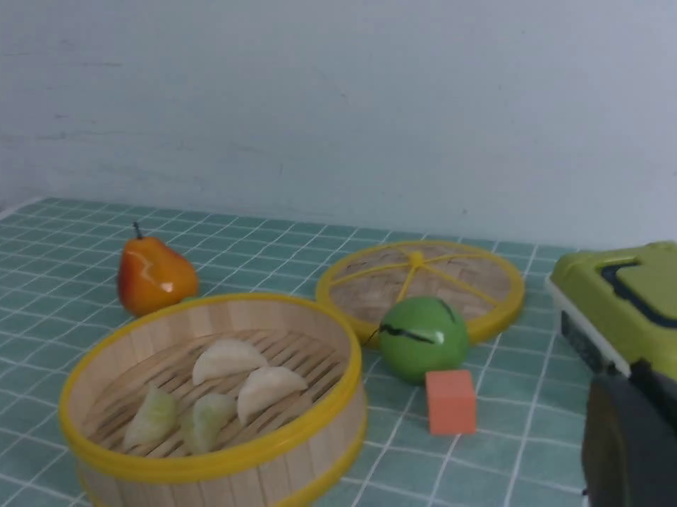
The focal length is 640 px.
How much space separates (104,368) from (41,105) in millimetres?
642

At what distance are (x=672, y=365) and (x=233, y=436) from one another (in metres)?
0.317

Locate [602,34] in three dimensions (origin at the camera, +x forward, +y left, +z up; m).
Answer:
(0.654, -0.273, 0.227)

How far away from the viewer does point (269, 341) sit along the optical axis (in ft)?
1.929

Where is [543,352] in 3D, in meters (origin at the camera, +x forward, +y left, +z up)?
(0.597, -0.195, -0.094)

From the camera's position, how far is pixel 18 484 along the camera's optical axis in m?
0.508

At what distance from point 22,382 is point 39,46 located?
543 millimetres

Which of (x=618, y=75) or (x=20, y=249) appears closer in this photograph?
(x=618, y=75)

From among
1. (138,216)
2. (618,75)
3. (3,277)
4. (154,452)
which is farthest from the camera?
(138,216)

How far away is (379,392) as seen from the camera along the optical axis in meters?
0.566

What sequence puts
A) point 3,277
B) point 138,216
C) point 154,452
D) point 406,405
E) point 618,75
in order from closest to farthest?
point 154,452
point 406,405
point 618,75
point 3,277
point 138,216

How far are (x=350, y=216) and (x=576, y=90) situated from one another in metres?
0.336

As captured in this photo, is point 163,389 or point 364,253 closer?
point 163,389

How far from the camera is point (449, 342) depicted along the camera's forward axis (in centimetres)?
53.5

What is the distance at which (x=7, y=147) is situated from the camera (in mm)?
1076

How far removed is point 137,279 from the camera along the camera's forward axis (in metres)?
0.648

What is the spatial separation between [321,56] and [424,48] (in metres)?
0.133

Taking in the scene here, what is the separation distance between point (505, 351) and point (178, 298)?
33.1cm

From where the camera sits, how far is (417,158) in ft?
2.637

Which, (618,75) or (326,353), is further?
(618,75)

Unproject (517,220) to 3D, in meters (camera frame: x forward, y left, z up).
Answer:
(0.786, -0.223, 0.042)

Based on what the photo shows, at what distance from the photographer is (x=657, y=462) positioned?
0.081 meters

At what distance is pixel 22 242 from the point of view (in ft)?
3.218
